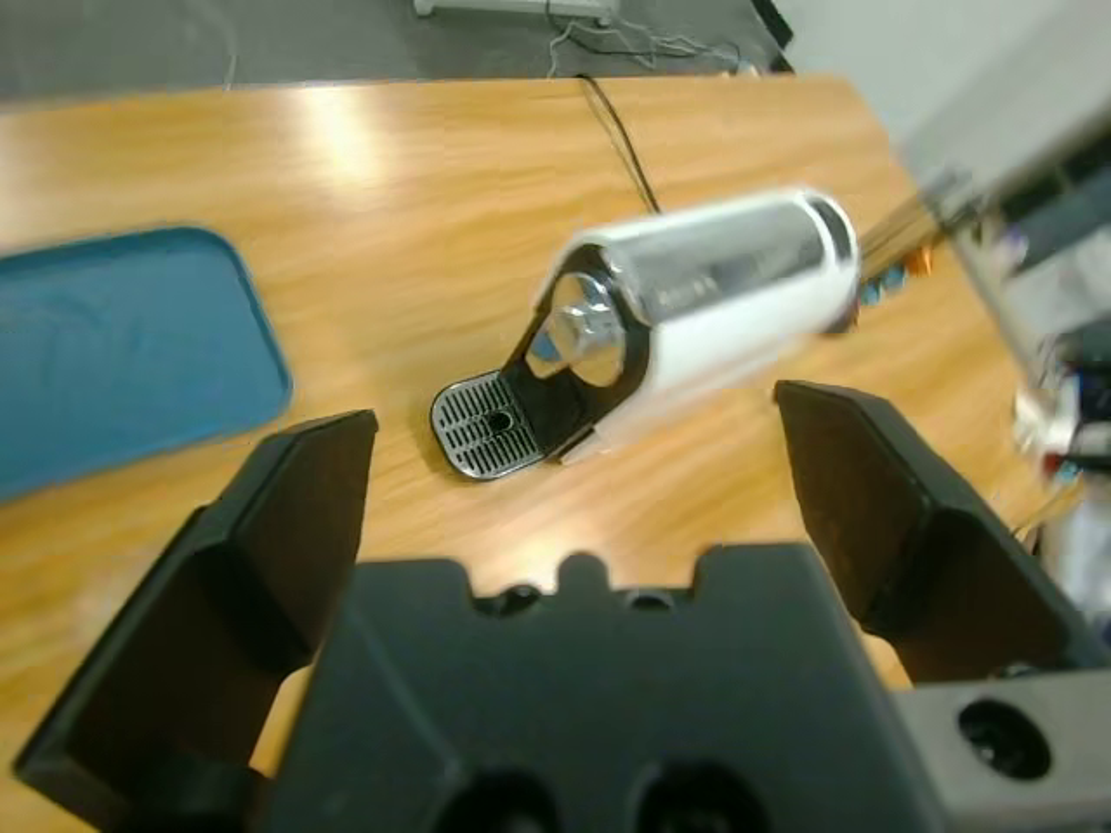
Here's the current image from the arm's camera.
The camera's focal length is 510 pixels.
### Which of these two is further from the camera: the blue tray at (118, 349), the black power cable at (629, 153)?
the black power cable

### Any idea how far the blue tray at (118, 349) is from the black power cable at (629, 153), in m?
0.538 meters

